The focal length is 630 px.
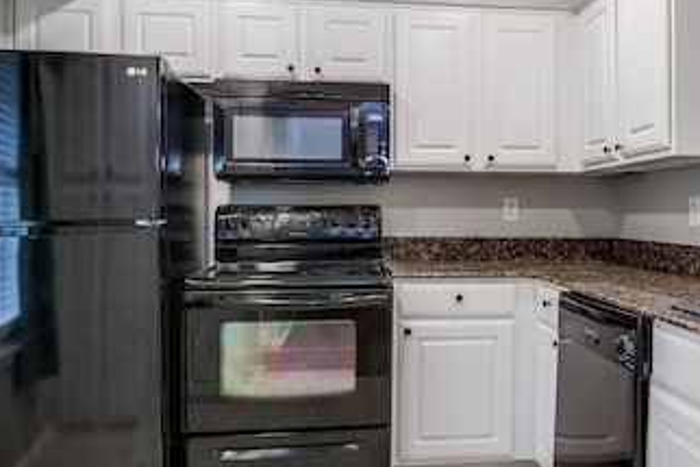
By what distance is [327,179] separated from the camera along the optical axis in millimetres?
2779

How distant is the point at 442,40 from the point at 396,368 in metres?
1.48

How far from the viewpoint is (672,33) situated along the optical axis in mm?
1972

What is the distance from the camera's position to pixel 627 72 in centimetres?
229

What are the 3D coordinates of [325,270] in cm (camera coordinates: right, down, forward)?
(-9, 15, 268)

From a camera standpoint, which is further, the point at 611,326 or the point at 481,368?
the point at 481,368

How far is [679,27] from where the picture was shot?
1.96 m

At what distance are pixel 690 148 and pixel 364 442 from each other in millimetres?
1573

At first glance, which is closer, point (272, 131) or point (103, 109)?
point (103, 109)

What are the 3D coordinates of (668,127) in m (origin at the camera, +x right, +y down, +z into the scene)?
(1.09, -0.37, 1.99)

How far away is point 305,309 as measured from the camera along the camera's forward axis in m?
2.35

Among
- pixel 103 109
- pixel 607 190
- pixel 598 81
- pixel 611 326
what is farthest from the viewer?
pixel 607 190

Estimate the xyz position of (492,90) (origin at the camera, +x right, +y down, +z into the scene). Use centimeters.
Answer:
(67, -67, 283)

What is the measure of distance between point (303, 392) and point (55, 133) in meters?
1.19

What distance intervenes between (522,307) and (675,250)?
69cm

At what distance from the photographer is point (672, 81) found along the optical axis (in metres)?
1.97

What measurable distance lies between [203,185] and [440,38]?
50.3 inches

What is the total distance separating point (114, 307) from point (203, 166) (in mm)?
995

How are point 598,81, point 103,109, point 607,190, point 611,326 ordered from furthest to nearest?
point 607,190 > point 598,81 > point 103,109 > point 611,326

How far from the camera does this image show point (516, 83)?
2833 millimetres

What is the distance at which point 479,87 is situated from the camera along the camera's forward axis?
2832 mm

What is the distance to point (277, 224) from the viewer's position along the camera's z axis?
2.99m

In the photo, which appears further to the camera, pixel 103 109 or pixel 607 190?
pixel 607 190
